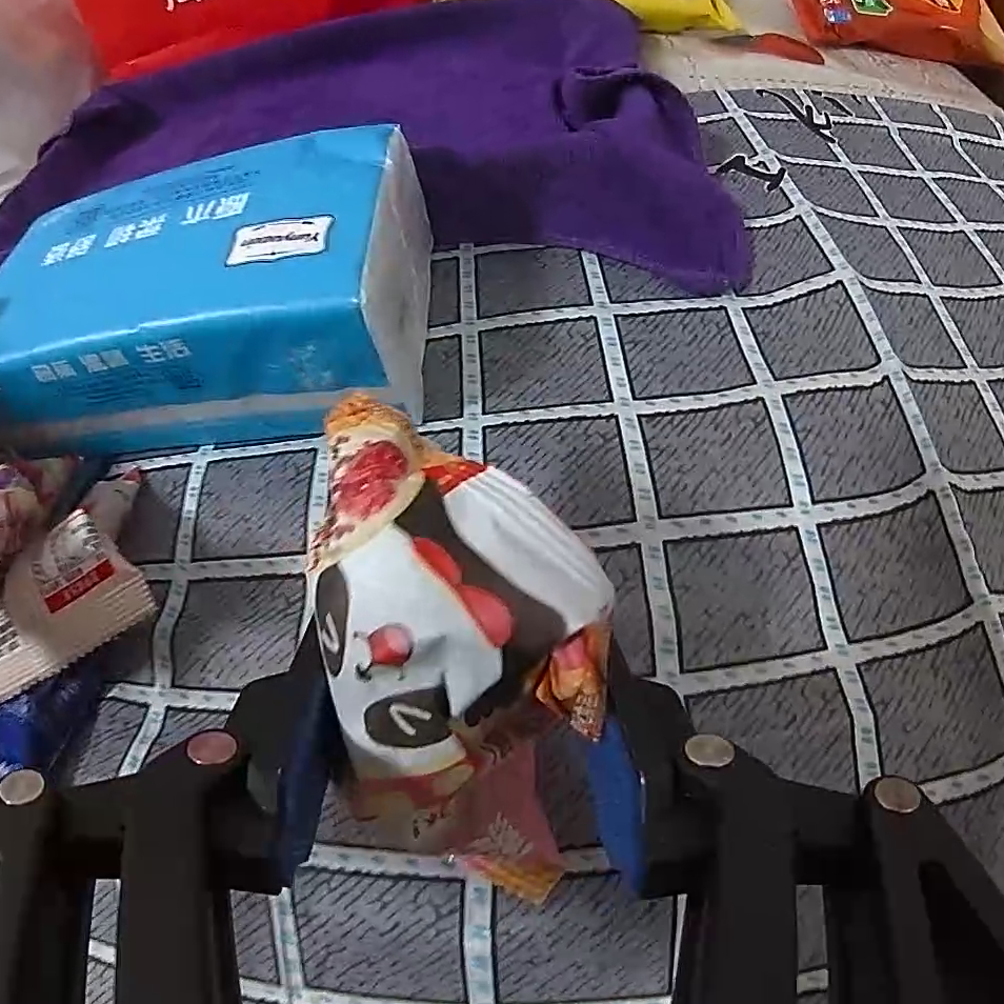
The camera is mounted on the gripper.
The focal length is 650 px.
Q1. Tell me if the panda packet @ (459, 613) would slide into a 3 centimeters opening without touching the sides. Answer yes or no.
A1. No.

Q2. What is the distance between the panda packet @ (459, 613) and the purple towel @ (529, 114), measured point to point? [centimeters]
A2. 25.0 centimeters.

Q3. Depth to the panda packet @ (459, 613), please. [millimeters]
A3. 86 millimeters.

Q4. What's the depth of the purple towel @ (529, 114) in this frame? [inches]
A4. 10.2 inches.

